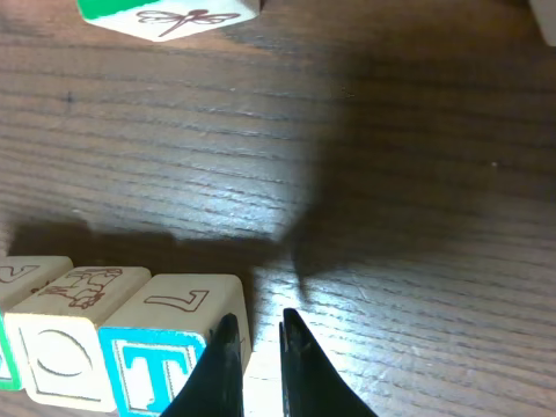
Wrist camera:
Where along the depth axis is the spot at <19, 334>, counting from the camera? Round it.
That's 4in.

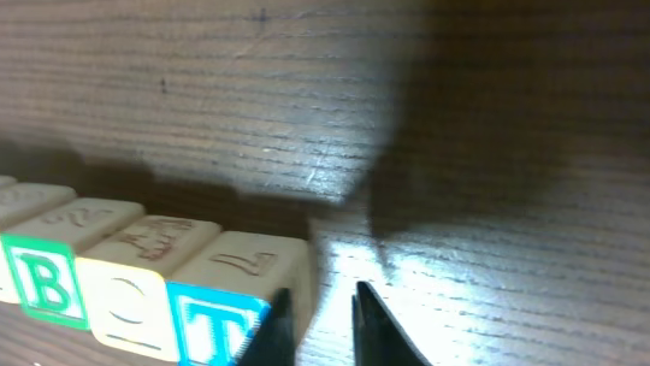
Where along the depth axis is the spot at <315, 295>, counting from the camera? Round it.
That's 5in.

